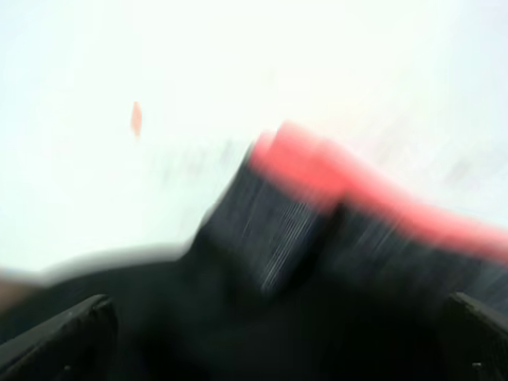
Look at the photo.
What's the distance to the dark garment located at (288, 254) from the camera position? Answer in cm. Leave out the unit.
14.2

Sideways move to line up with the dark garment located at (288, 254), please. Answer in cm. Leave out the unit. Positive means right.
0.4

